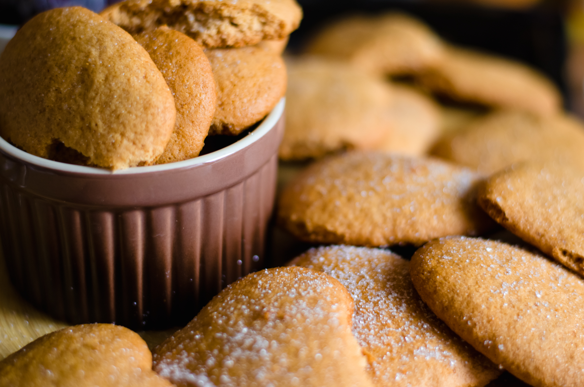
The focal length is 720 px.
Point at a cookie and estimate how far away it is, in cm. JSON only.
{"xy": [381, 200], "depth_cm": 24.9}
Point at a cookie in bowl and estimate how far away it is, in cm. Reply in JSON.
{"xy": [183, 89], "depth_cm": 20.8}
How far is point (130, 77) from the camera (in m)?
0.200
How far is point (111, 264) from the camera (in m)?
0.215
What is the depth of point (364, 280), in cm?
22.7
